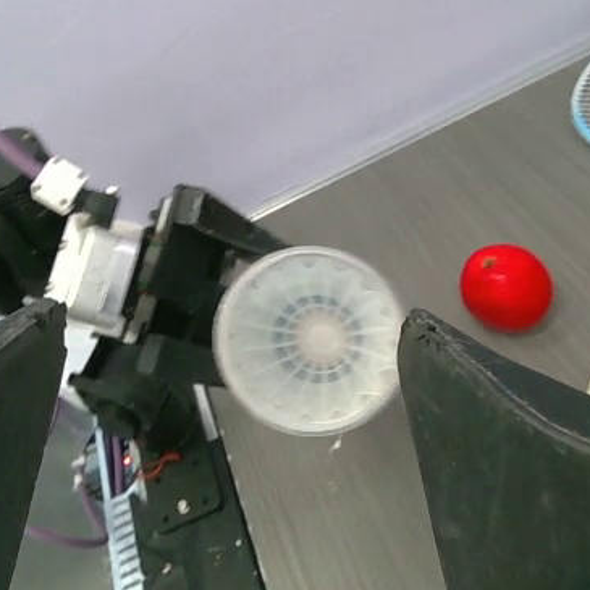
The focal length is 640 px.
Q: To get my fingers lined up with the shuttlecock at pixel column 311, row 337, which way and how far do I move sideways?
A: 3 centimeters right.
Q: fingertips to the tube at pixel column 235, row 379 under 5.9 centimeters? Answer yes or no.
A: no
Q: How far should the end effector advance along its axis to be level with the shuttlecock at pixel column 311, row 337?
A: That'd be 5 centimeters.
